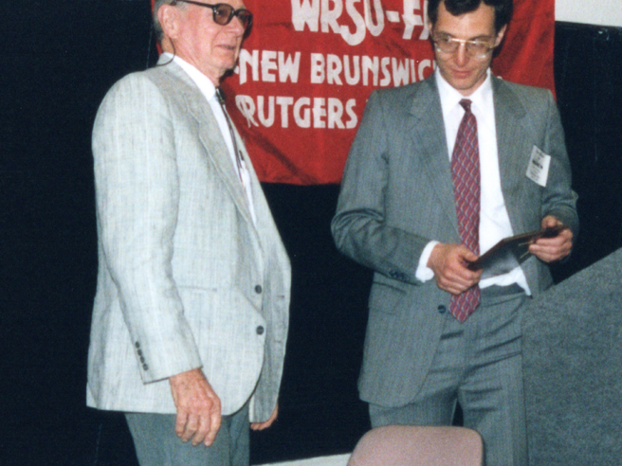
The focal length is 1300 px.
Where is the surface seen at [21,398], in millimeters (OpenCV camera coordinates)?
(-678, 390, 3124)

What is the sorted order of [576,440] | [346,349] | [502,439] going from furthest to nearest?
[346,349] → [502,439] → [576,440]

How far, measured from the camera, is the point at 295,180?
11.3 ft

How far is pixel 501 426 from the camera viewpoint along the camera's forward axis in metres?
3.05

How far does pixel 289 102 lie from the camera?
3375mm

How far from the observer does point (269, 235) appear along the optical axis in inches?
106

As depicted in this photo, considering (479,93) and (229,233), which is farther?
(479,93)

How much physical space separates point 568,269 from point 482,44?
1322 millimetres

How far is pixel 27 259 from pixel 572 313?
1330 mm

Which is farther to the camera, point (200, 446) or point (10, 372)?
point (10, 372)

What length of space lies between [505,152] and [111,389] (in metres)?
1.17

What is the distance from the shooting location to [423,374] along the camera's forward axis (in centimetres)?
300

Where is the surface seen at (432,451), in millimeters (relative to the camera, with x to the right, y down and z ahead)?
(247, 442, 2610)

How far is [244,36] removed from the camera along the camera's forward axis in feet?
9.71

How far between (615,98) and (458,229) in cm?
138

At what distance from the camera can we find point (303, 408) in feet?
11.7

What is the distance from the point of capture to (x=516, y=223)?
10.2 ft

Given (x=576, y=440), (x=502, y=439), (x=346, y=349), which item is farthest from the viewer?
(x=346, y=349)

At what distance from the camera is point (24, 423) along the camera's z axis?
3.13m

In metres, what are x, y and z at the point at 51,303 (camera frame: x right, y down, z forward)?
(-0.61, 0.17, 3.14)

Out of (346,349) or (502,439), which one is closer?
(502,439)

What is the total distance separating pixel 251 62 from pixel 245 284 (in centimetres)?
88

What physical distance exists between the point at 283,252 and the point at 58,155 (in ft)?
2.34
